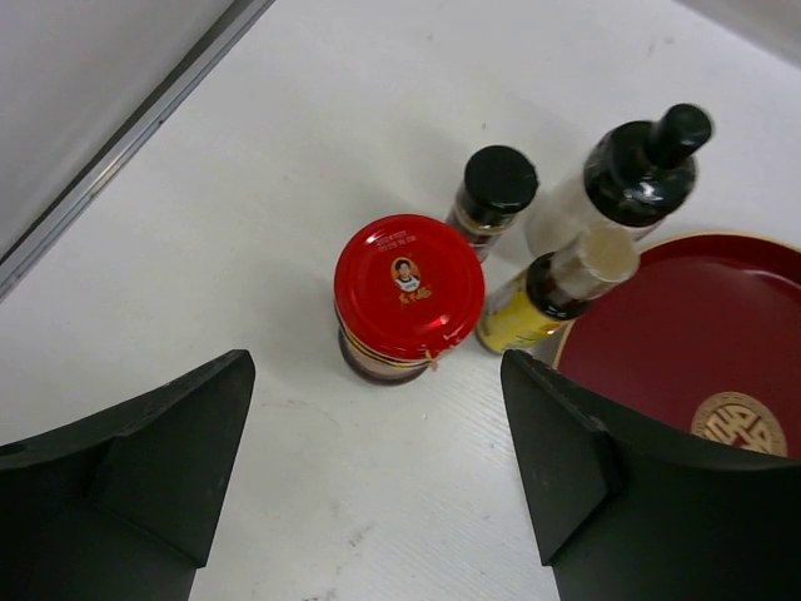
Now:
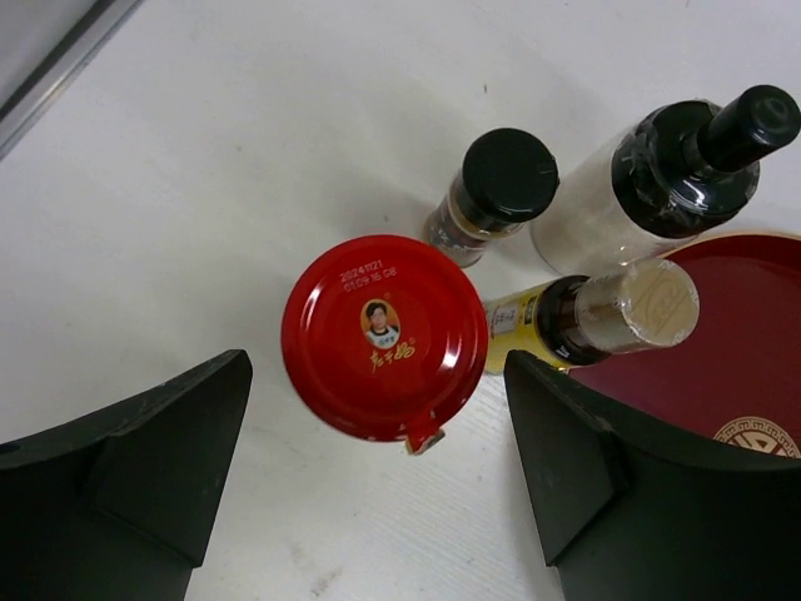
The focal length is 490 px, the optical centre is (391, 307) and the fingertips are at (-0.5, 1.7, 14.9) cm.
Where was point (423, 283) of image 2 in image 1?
[436, 247]
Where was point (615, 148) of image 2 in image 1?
[584, 160]
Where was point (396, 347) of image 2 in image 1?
[417, 290]
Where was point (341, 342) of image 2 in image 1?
[377, 287]
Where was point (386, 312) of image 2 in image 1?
[409, 266]
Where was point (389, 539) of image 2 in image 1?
[414, 496]
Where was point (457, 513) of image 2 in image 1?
[473, 475]
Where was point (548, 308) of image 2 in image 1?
[535, 278]
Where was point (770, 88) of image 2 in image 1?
[687, 106]
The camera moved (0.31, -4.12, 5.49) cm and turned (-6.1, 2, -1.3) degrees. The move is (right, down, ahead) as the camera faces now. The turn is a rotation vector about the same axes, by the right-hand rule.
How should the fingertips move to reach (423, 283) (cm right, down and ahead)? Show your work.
Match in image 1: (436, 247)
Lens distortion: small
With the camera's turn undone = (436, 247) rotated by (6.1, -2, 1.3) degrees = (421, 194)
Shift in y = 194 - 283 = -89 px
Pixels from centre = 194 - 307 = -113 px
Depth = (focal length * move down - pixels from centre * move ahead) / shift = (490 * (-4.12) - (-113) * 5.49) / (-89) = (-2018.8 - (-620.37)) / (-89) = -1398.43 / (-89) = 15.7 cm
Right of the camera = (x - centre x) * depth / focal length = (423 - 391) * 15.7 / 490 = 1.0 cm
Down from the camera = (y - centre y) * depth / focal length = (283 - 307) * 15.7 / 490 = -0.8 cm
From the fingertips = (right, down, depth) - fingertips = (1.0, -0.8, 15.7) - (-0.5, 1.7, 14.9) = (1.5, -2.5, 0.8) cm
Between the fingers? no
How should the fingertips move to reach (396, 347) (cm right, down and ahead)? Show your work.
Match in image 1: (417, 290)
Lens distortion: small
With the camera's turn undone = (417, 290) rotated by (6.1, -2, 1.3) degrees = (401, 238)
Shift in y = 238 - 347 = -109 px
Pixels from centre = 238 - 307 = -69 px
Depth = (focal length * move down - pixels from centre * move ahead) / shift = (490 * (-4.12) - (-69) * 5.49) / (-109) = (-2018.8 - (-378.81)) / (-109) = -1639.99 / (-109) = 15.0 cm
Right of the camera = (x - centre x) * depth / focal length = (396 - 391) * 15.0 / 490 = 0.2 cm
Down from the camera = (y - centre y) * depth / focal length = (347 - 307) * 15.0 / 490 = 1.2 cm
From the fingertips = (right, down, depth) - fingertips = (0.2, 1.2, 15.0) - (-0.5, 1.7, 14.9) = (0.7, -0.5, 0.1) cm
Between the fingers? yes
